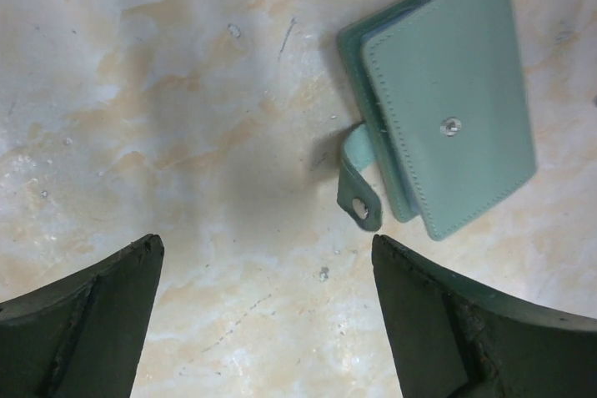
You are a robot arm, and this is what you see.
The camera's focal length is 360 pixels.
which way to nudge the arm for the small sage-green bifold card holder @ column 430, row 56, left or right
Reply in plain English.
To grasp the small sage-green bifold card holder @ column 430, row 56, the jaws have to slide right.
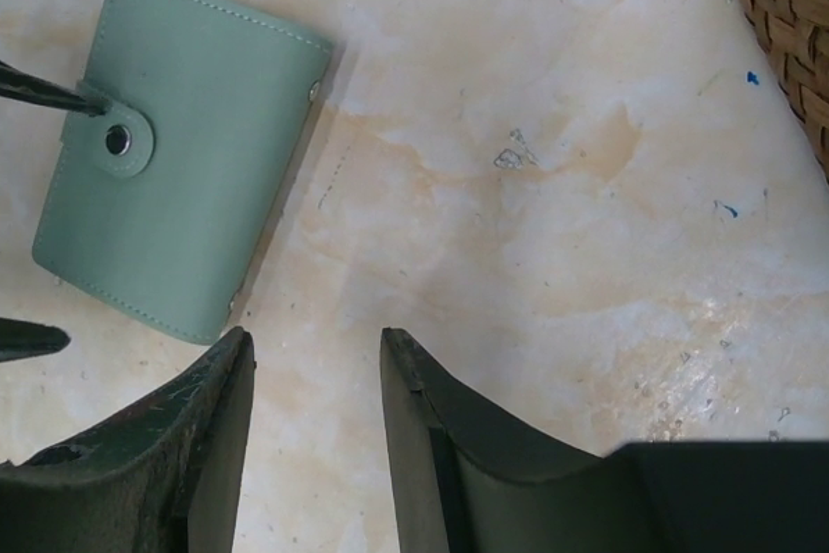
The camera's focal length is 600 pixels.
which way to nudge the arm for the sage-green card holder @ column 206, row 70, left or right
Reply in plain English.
To grasp the sage-green card holder @ column 206, row 70, the jaws have to slide left.
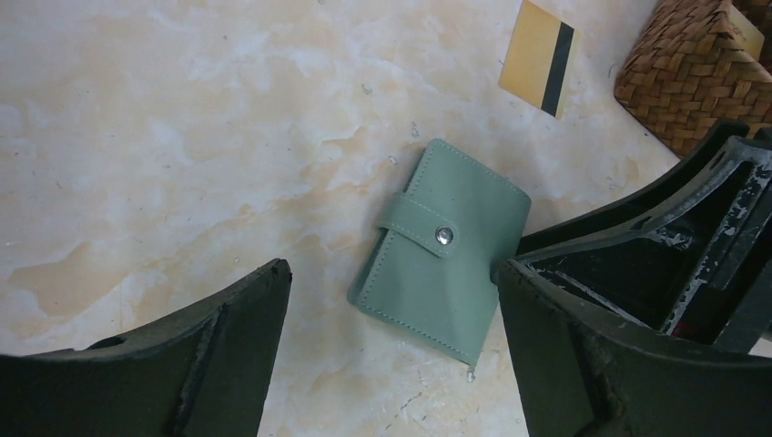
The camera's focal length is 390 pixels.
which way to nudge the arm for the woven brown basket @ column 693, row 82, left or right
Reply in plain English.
To grasp the woven brown basket @ column 693, row 82, the jaws have to slide right.
